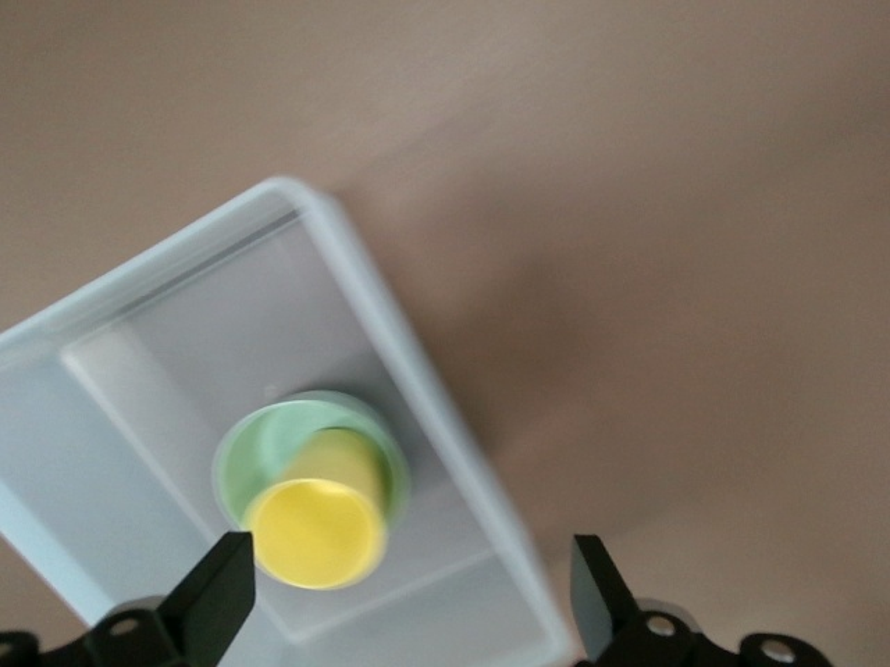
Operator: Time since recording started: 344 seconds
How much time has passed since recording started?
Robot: 344 seconds
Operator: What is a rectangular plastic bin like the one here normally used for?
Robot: Storing or carrying things
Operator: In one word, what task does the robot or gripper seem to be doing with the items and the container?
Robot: Sorting
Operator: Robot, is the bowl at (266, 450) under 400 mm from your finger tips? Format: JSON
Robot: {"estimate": true}
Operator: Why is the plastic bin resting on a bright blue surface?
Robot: The surface under the bin is actually brown, not bright blue.
